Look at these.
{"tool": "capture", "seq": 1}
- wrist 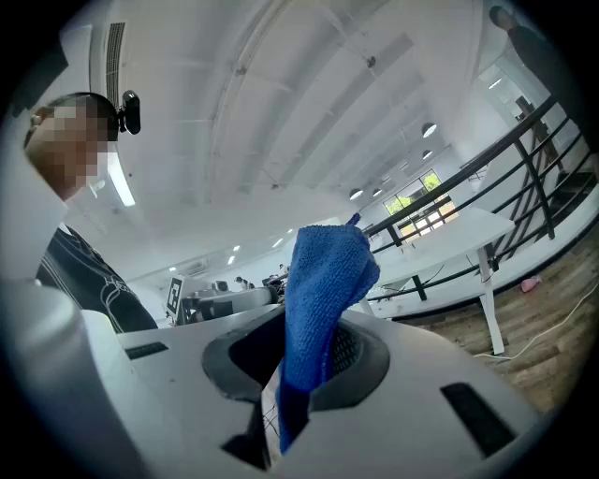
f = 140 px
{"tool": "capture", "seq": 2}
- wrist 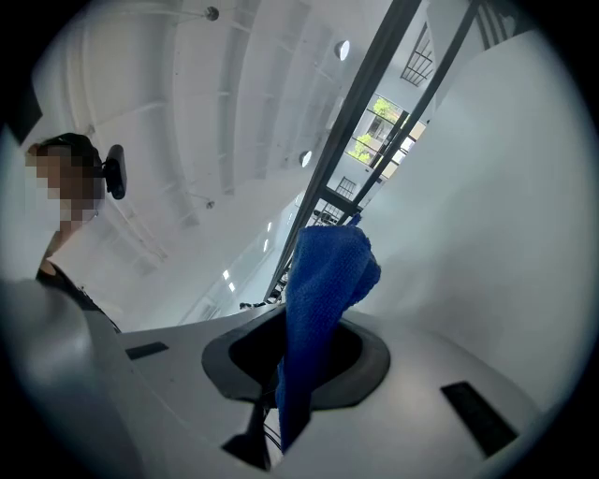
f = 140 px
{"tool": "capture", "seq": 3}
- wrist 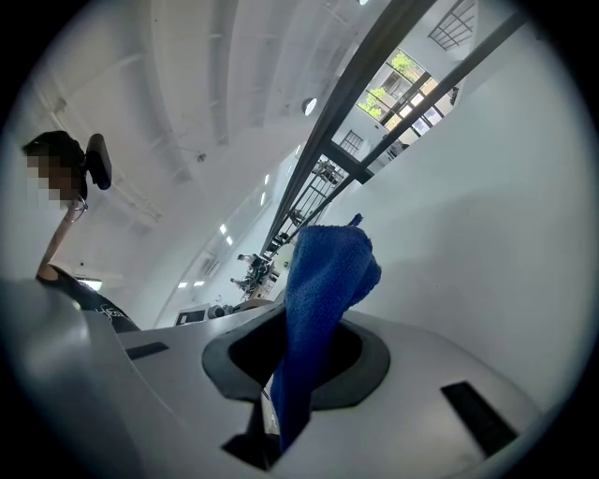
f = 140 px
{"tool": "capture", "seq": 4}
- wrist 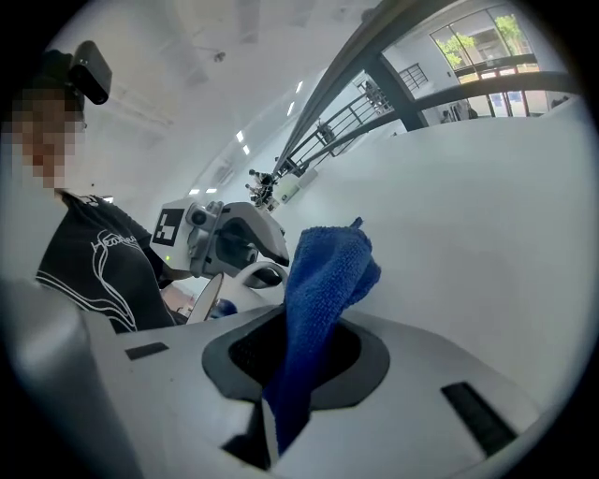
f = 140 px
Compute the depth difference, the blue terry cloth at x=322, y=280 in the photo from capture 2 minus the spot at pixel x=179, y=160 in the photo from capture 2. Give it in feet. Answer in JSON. {"value_ft": -6.0}
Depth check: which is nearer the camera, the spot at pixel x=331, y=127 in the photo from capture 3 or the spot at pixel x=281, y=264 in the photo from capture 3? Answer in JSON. {"value": "spot at pixel x=331, y=127 in the photo from capture 3"}
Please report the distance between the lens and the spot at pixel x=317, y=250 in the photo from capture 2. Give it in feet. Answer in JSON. {"value_ft": 0.3}
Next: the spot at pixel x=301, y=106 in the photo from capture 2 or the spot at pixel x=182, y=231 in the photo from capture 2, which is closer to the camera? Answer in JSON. {"value": "spot at pixel x=182, y=231 in the photo from capture 2"}
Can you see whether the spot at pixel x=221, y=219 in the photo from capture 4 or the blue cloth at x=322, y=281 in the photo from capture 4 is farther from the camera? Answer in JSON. {"value": "spot at pixel x=221, y=219 in the photo from capture 4"}
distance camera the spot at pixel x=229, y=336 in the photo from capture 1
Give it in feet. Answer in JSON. {"value_ft": 0.2}
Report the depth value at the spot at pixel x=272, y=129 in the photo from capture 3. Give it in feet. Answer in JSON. {"value_ft": 11.4}
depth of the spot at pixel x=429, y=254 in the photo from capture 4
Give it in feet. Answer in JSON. {"value_ft": 0.3}
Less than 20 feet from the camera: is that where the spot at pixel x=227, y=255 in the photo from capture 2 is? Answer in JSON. {"value": true}
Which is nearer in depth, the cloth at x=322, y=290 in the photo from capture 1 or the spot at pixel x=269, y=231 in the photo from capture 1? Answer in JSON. {"value": "cloth at x=322, y=290 in the photo from capture 1"}
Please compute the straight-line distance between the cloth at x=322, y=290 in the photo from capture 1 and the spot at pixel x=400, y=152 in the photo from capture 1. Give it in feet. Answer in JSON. {"value_ft": 22.2}
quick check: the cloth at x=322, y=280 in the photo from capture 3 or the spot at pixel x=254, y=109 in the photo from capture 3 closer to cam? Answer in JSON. {"value": "cloth at x=322, y=280 in the photo from capture 3"}
